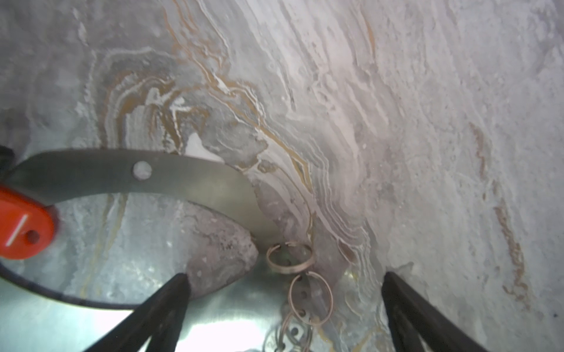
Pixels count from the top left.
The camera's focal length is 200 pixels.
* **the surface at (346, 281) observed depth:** 11 cm.
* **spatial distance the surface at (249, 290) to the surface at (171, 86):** 10 cm.
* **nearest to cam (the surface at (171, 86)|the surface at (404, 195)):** The surface at (171, 86).
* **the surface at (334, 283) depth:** 11 cm.
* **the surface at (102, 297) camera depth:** 9 cm.
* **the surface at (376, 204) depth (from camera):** 11 cm.
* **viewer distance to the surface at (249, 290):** 10 cm.
